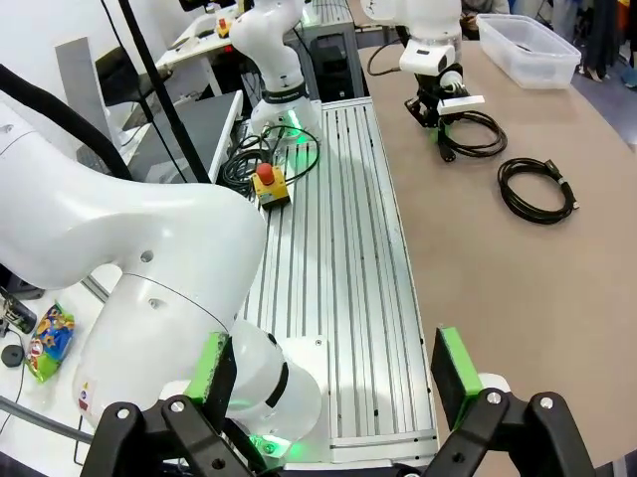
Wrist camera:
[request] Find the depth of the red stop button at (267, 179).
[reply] The red stop button at (267, 179) sits about 82.1 cm away.
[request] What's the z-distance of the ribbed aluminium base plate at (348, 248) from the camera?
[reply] 75.1 cm or so.
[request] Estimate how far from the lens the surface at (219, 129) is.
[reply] 104.8 cm or so.
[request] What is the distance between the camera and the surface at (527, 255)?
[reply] 49.5 cm from the camera.
